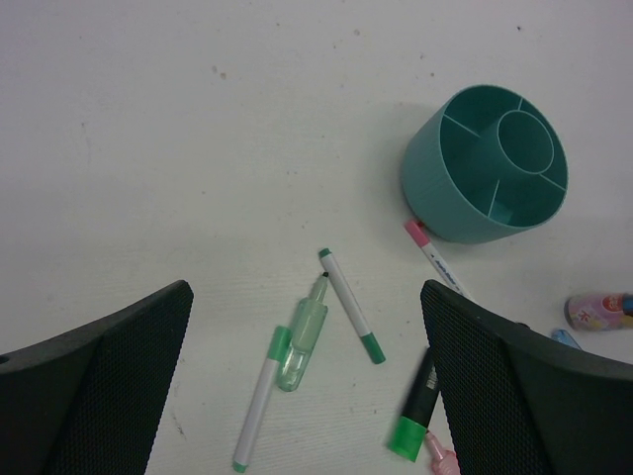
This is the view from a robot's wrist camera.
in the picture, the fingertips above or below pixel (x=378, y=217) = below
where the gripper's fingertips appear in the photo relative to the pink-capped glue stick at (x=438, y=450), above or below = above
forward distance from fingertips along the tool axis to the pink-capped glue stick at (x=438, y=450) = 1.3 cm
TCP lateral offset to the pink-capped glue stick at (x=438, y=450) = right: 12.0 cm
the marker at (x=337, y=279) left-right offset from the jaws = right: 2.4 cm
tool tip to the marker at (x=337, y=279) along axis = 14.4 cm
